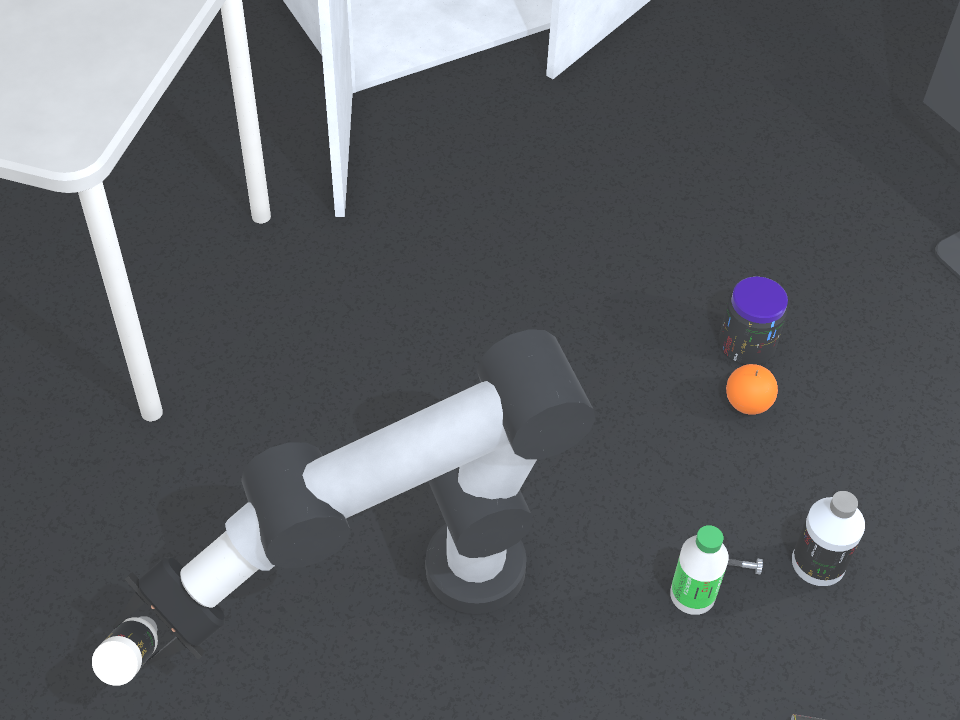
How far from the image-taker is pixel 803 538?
5.509 feet

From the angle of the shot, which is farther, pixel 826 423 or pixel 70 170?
pixel 826 423

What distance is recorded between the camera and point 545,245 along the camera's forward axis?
6.736 feet

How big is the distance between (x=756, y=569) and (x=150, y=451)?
790mm

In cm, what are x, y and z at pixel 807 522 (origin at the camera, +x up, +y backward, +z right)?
(-19.5, -166.1, 39.2)

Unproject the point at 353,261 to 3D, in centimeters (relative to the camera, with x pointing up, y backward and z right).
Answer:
(14.4, -202.4, -18.5)

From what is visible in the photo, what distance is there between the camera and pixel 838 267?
2.041 meters

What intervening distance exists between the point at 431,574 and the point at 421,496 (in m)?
0.137

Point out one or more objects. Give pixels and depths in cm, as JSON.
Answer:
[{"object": "bolt", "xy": [748, 564], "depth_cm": 171.4}]

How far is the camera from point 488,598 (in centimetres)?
165.2

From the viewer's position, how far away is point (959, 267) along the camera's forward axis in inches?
80.06

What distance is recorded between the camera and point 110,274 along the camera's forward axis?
1609mm

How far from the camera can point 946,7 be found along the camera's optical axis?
7.959 ft

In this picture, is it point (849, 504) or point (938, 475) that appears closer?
point (849, 504)

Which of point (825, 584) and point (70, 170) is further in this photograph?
point (825, 584)

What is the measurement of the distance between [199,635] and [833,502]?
741 mm

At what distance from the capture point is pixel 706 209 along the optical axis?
210.7cm

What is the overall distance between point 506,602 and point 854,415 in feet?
1.833
